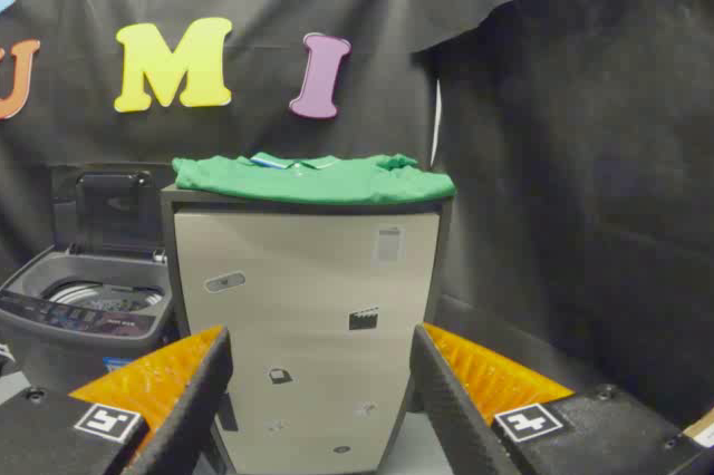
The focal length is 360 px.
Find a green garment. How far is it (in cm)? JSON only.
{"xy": [378, 180], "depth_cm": 50.3}
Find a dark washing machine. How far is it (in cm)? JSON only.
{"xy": [80, 308], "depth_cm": 48.8}
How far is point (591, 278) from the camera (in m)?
0.479
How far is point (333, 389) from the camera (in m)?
0.506
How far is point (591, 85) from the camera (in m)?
0.446
